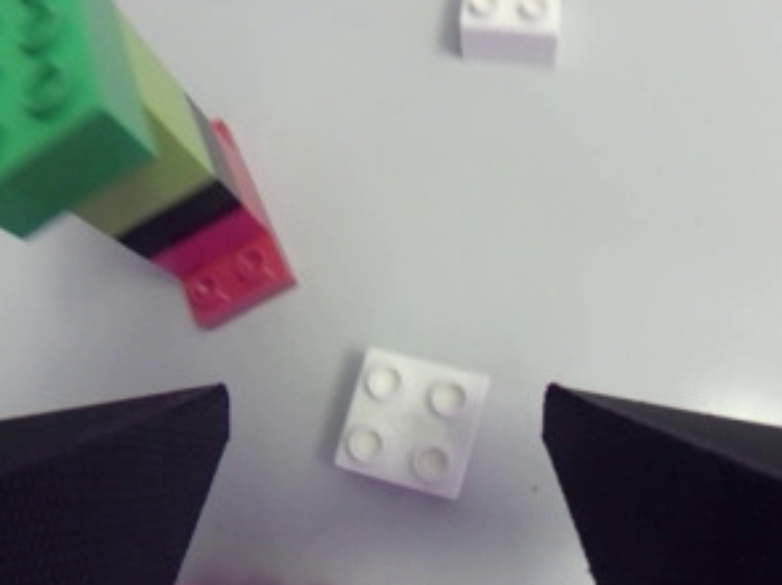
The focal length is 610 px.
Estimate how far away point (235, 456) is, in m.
0.163
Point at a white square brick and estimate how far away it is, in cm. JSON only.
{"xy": [408, 434], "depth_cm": 14.2}
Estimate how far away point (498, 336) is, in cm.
16.4
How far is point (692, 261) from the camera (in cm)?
16.2
